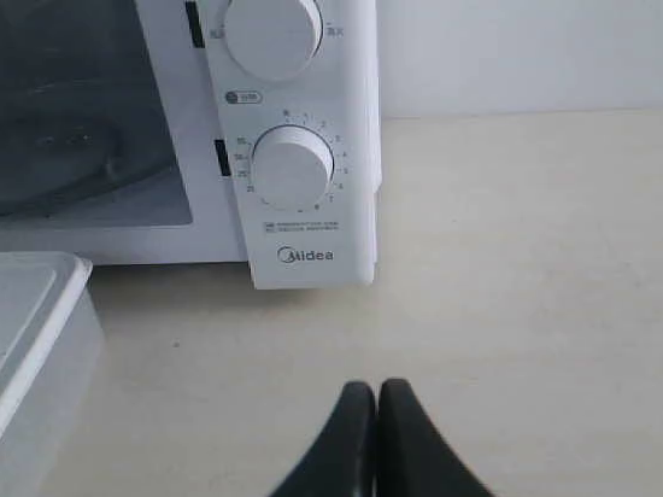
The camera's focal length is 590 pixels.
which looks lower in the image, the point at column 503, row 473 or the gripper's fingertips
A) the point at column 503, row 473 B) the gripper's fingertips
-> A
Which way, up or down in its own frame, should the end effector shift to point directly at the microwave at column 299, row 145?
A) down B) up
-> B
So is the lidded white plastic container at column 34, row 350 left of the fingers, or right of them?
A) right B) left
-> B
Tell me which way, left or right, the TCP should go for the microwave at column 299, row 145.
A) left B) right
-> A
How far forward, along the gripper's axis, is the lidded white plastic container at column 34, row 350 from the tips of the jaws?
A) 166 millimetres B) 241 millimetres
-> A
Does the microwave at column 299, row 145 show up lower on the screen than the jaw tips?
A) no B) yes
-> A
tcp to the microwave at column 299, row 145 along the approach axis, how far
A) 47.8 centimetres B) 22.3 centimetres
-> B
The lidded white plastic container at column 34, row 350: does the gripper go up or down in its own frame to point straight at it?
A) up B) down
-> B
